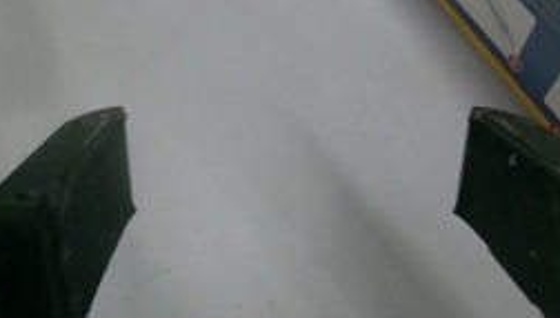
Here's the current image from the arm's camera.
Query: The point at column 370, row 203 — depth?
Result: 15.2 centimetres
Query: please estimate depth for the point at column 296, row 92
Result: 17.3 centimetres
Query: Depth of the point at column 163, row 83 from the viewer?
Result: 18.2 centimetres
